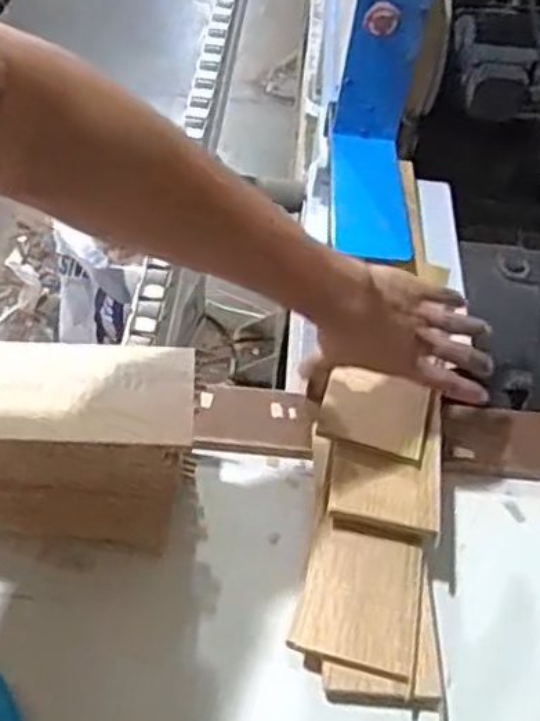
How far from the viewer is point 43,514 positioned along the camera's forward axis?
0.674m

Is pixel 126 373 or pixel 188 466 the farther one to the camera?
pixel 188 466

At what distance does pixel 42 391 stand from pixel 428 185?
0.613m

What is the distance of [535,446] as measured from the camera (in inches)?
31.57

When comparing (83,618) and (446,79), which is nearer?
(83,618)

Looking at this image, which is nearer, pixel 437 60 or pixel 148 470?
pixel 148 470

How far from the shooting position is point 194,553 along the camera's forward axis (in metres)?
0.712

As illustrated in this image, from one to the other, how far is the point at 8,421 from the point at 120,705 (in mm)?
256

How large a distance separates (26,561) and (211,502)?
0.583 feet

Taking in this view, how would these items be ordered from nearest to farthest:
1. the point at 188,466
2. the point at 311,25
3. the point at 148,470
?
the point at 148,470 → the point at 188,466 → the point at 311,25

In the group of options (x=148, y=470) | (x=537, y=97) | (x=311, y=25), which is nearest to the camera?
(x=148, y=470)

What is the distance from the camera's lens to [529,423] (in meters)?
0.813

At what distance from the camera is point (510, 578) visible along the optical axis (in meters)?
0.733

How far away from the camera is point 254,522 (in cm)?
73.9

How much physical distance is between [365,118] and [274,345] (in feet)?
3.128

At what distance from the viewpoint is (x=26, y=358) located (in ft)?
1.997

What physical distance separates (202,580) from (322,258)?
1.072ft

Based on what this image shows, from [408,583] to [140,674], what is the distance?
23.5 cm

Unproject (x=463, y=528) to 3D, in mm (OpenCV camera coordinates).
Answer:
(177, 154, 764)

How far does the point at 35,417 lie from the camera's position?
0.562 meters

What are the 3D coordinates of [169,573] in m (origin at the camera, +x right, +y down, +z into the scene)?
(-0.093, 0.189, 0.698)

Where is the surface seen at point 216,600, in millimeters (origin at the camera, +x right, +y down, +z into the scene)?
(-50, 208, 692)

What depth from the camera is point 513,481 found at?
0.785 metres
